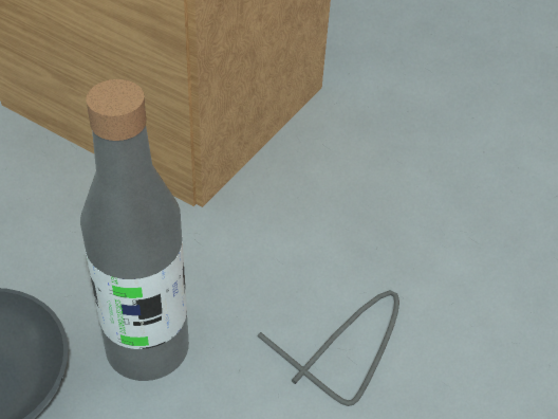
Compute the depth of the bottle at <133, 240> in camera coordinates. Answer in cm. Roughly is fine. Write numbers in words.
Forty-nine centimetres
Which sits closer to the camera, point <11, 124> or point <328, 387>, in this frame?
Point <328, 387>
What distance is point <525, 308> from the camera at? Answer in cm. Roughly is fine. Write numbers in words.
Sixty-five centimetres
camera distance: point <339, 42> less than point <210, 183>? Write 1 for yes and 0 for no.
0
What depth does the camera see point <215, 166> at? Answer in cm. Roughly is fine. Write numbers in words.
Sixty-nine centimetres
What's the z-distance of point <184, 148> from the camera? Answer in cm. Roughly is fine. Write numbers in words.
Sixty-six centimetres
